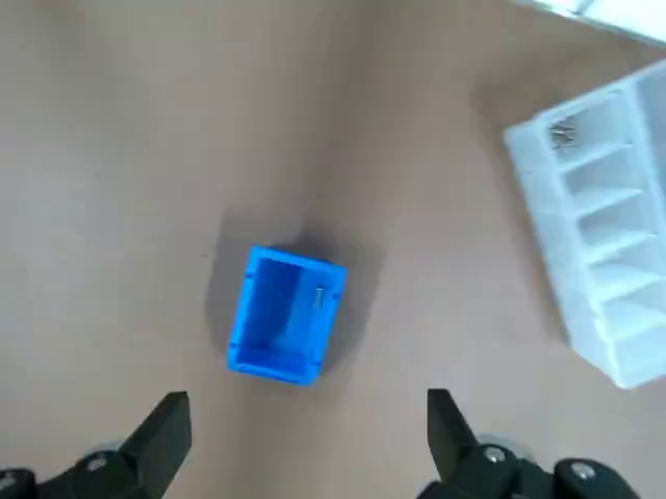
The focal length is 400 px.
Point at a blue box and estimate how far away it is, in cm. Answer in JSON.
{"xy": [284, 317], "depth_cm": 55.3}
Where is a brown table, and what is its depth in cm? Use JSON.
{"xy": [125, 156], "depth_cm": 51.3}
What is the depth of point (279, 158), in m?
0.523
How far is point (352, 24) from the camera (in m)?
0.501
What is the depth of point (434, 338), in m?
0.574
